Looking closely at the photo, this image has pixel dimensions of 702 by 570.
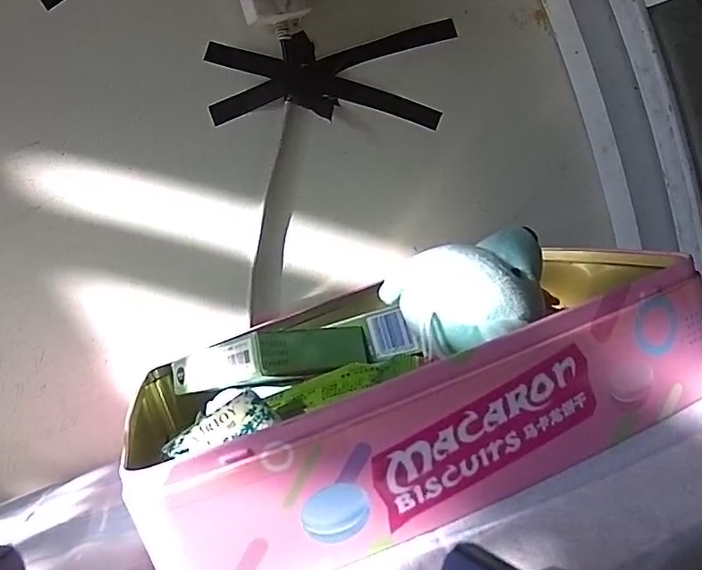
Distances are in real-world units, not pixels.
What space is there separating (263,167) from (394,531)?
0.361 m

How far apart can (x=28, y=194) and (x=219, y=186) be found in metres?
0.162

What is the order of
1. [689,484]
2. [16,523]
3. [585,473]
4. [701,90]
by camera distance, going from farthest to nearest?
[701,90], [16,523], [585,473], [689,484]

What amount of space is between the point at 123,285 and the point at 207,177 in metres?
0.114

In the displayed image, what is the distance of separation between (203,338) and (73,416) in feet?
0.439

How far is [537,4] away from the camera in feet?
1.944

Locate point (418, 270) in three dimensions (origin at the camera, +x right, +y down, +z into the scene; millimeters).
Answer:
(32, -7, 313)

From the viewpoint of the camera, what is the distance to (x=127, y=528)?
1.200 ft

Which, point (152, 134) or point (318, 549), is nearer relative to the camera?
point (318, 549)

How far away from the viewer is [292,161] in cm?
55.5

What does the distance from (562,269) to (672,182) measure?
0.208 m

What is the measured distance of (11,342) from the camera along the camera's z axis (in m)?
0.514

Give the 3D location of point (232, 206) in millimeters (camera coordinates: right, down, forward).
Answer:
(-96, -66, 547)

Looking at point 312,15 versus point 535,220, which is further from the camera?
point 535,220

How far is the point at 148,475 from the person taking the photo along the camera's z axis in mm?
243

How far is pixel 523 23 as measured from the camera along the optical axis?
0.591 metres

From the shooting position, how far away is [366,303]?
57.3 centimetres

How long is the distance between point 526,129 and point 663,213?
0.152m

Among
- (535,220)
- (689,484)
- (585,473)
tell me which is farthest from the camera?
(535,220)

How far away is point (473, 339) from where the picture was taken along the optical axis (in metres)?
0.285

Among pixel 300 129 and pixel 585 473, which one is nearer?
pixel 585 473

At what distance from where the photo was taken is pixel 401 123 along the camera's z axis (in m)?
0.573

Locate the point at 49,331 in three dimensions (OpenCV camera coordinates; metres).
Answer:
(-0.253, 0.034, 0.521)
